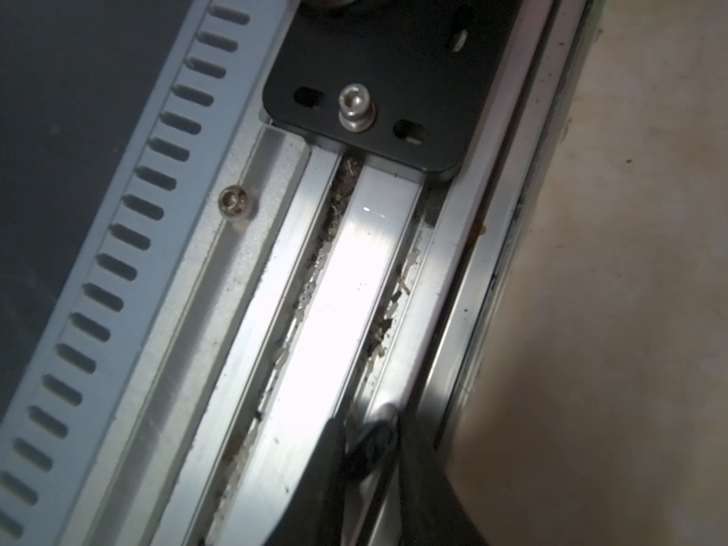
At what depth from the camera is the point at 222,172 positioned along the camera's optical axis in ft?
0.356

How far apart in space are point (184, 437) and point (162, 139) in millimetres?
98

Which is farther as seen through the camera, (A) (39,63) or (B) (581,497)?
(A) (39,63)

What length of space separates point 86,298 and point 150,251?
0.093ft

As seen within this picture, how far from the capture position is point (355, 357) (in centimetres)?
9.6

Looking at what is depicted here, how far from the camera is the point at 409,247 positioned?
3.94 inches

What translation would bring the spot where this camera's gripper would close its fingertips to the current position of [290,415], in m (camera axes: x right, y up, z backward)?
(-0.025, 0.008, -0.001)

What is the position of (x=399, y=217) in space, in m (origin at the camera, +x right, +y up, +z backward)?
(0.012, 0.017, -0.100)

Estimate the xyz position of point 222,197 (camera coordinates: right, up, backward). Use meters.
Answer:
(-0.048, 0.024, -0.105)

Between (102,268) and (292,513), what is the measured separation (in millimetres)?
105

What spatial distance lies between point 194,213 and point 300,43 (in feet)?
0.215

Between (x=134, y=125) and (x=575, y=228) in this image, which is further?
(x=134, y=125)

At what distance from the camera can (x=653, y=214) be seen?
9.2cm

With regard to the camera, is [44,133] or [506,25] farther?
[44,133]

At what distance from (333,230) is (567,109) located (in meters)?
0.086

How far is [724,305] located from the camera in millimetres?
87

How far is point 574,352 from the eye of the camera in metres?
0.091

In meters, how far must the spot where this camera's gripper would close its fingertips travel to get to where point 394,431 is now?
0.011

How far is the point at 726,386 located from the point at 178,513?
16.7 centimetres

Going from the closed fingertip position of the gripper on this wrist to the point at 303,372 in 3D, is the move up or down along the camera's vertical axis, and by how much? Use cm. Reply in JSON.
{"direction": "up", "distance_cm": 2.0}

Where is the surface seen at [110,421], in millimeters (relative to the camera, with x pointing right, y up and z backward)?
(-85, -46, -104)

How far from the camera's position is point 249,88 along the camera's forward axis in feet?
0.361

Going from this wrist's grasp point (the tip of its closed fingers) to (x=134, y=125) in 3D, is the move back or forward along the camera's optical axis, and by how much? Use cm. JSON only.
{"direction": "forward", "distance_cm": 2.2}

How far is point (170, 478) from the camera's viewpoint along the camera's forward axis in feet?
0.328

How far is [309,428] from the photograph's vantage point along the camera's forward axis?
96 millimetres
